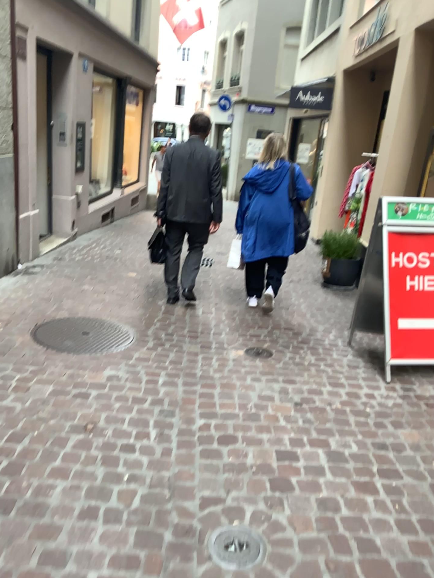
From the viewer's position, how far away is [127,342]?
3.38 metres

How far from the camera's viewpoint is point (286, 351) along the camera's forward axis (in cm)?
349

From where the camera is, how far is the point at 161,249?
423 centimetres

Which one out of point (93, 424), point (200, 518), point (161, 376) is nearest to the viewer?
point (200, 518)

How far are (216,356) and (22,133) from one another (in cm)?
307

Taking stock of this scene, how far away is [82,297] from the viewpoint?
4221 mm

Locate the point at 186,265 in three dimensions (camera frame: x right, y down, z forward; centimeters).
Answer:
(-27, -21, 434)

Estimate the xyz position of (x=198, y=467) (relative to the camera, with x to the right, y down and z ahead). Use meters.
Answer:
(-0.08, 0.78, 2.11)

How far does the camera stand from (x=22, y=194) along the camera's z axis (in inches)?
186

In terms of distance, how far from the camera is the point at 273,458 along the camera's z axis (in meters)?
2.19

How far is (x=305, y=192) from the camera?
4197mm

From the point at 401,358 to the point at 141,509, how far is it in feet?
6.64

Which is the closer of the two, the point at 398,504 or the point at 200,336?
the point at 398,504

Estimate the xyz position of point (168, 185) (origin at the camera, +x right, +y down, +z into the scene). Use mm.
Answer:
(-411, -879, 4080)

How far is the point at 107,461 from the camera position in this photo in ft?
6.82

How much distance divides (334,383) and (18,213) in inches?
134

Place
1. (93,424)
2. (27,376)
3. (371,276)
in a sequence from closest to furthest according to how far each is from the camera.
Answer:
(93,424)
(27,376)
(371,276)

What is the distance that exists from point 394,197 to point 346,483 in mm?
2032

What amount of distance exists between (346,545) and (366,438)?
0.76 metres

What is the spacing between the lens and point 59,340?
10.7 feet

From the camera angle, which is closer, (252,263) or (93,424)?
(93,424)

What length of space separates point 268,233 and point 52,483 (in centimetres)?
288

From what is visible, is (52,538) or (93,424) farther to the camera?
(93,424)
